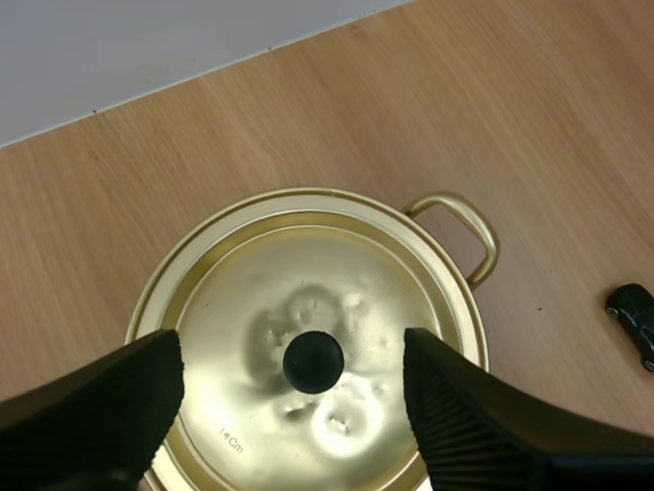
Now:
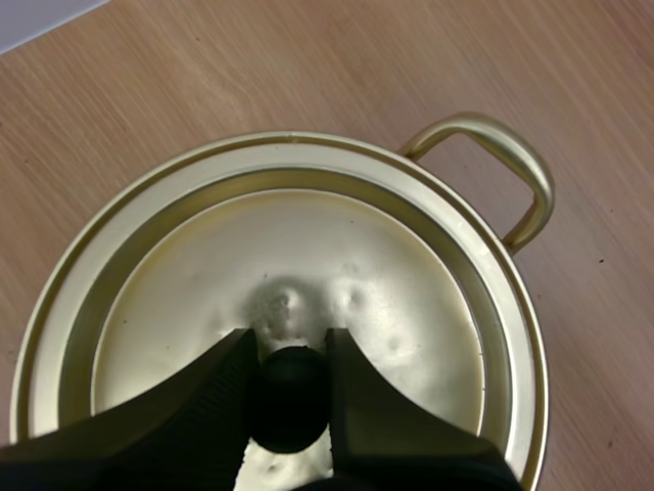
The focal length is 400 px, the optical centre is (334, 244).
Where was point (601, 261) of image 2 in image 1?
[539, 309]
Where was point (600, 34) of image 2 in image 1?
[548, 139]
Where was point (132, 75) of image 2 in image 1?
[197, 132]
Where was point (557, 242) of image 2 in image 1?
[506, 291]
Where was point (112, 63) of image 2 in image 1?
[184, 123]
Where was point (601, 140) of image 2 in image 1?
[545, 217]
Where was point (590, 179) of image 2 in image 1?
[535, 245]
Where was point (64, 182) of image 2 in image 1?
[135, 204]
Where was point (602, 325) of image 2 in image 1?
[538, 360]
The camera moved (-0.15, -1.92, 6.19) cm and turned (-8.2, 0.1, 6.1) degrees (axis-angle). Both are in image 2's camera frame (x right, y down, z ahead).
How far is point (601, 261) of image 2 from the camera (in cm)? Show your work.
In image 1: (539, 309)
Lens distortion: small
Corrected for the turn = (539, 309) rotated by (8.2, -0.1, -6.1) degrees = (539, 229)
Parallax in x = 539 − 601 = -62 px
Pixels from centre = 539 − 334 = 205 px
Depth = (focal length × move right − pixels from centre × move ahead) ÷ parallax = (400 × (-0.15) − 205 × 6.19) ÷ (-62) = (-60 − 1268.95) ÷ (-62) = -1328.95 ÷ (-62) = 21.4 cm
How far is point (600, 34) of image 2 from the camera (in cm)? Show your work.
In image 1: (548, 139)
Lens distortion: small
Corrected for the turn = (548, 139) rotated by (8.2, -0.1, -6.1) degrees = (543, 51)
Parallax in x = 543 − 600 = -57 px
Pixels from centre = 543 − 334 = 209 px
Depth = (focal length × move right − pixels from centre × move ahead) ÷ parallax = (400 × (-0.15) − 209 × 6.19) ÷ (-57) = (-60 − 1293.71) ÷ (-57) = -1353.71 ÷ (-57) = 23.7 cm
